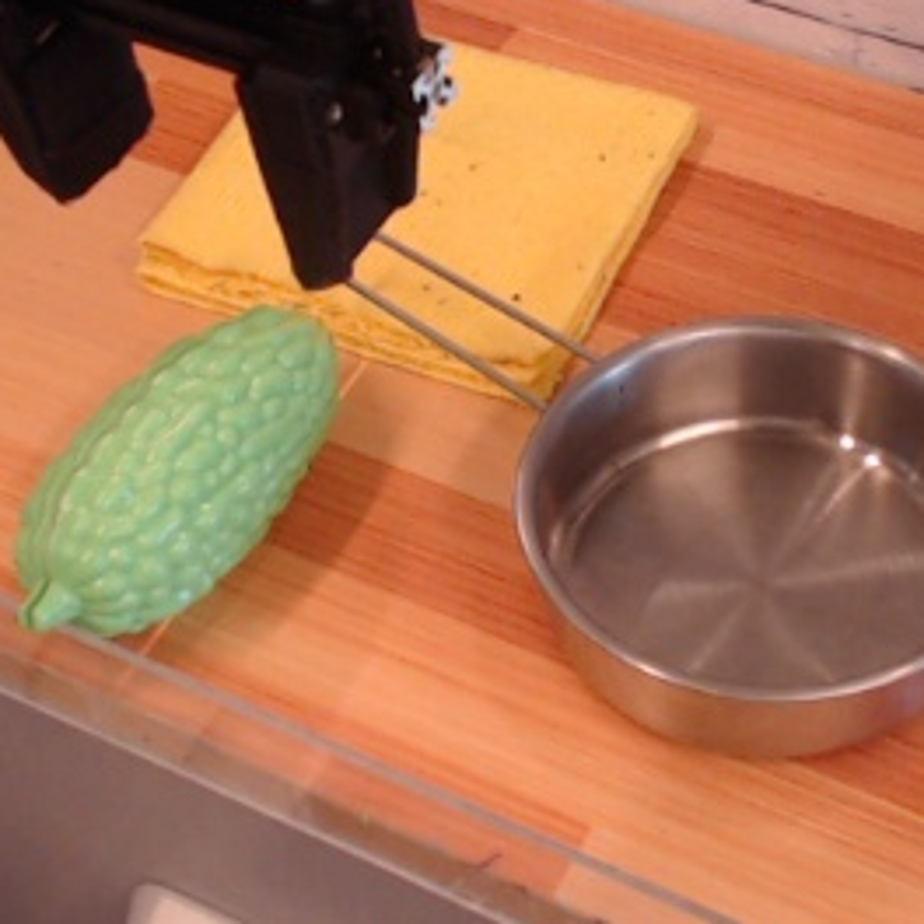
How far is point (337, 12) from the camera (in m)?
0.311
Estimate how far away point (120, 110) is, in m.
0.377
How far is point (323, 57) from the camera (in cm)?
31.0
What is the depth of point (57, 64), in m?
0.358
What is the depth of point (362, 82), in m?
0.314
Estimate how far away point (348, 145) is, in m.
0.320
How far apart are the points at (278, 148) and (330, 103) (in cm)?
1.4
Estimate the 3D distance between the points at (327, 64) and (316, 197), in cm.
2.4
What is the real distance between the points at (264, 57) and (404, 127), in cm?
2.3
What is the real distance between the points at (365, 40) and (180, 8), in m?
0.033
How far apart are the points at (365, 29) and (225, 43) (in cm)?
2.5
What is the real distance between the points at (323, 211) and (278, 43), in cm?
2.7
